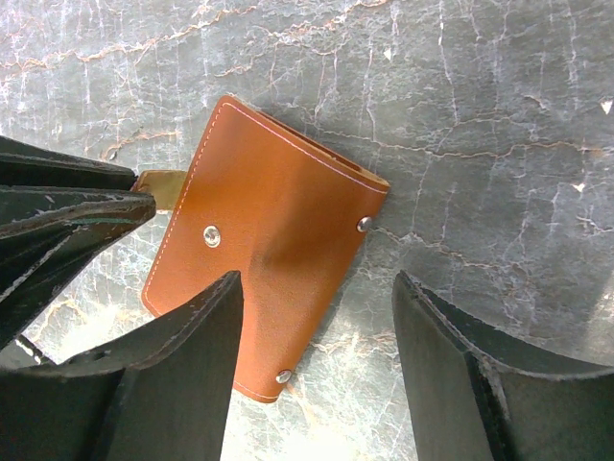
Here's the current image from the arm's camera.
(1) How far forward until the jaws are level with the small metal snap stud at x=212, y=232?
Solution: About 0.025 m.
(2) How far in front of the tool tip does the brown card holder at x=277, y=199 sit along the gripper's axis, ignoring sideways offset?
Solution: About 0.025 m.
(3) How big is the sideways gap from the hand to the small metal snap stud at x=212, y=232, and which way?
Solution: 0.043 m to the left.
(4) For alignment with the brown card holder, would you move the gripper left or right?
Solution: Left.
